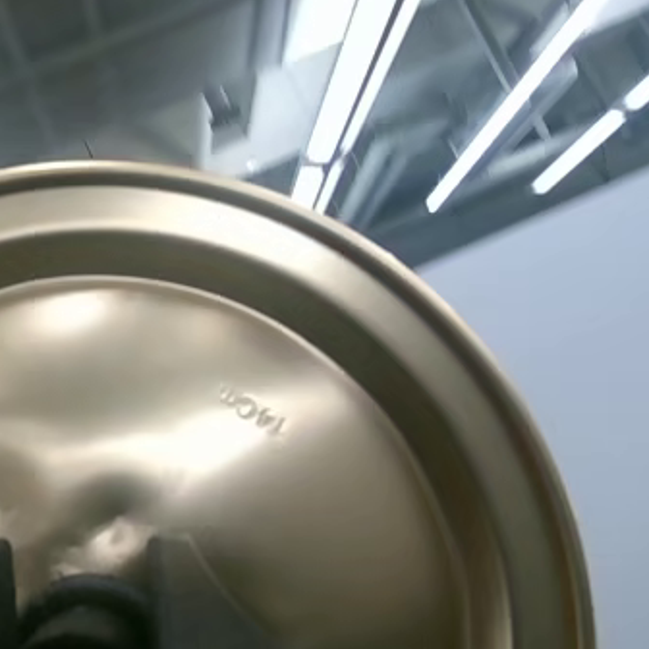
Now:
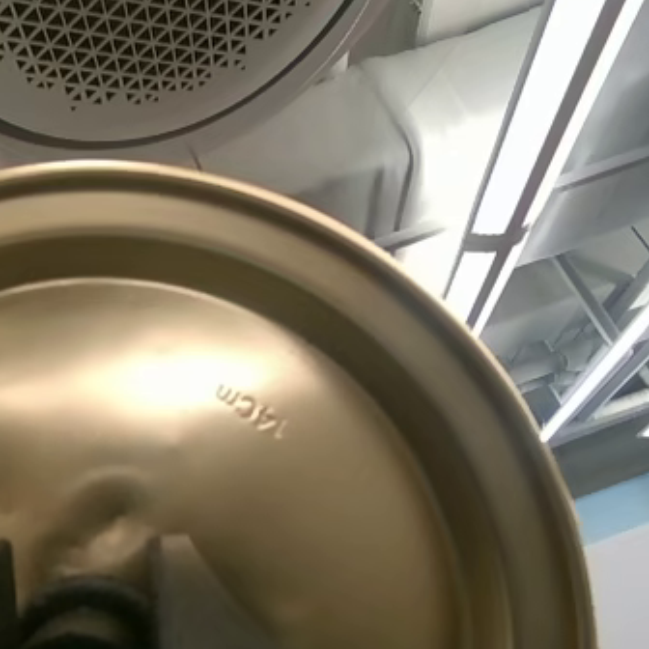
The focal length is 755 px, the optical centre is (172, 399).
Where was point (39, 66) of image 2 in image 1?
out of view
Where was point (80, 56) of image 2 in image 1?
out of view
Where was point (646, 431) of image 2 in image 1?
[535, 185]
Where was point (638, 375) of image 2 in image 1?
[532, 126]
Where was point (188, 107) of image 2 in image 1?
out of view
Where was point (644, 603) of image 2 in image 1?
[525, 300]
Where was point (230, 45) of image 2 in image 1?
out of view
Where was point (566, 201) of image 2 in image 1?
out of view
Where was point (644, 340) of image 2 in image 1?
[542, 90]
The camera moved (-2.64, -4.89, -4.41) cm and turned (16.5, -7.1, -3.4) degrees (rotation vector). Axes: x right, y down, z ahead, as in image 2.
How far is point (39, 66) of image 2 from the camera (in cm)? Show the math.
Match in image 1: out of view, so can't triangulate
Depth by eye ≈ 104.8 cm
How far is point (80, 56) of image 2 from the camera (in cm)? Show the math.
Match in image 1: out of view, so can't triangulate
Depth by eye ≈ 105.6 cm
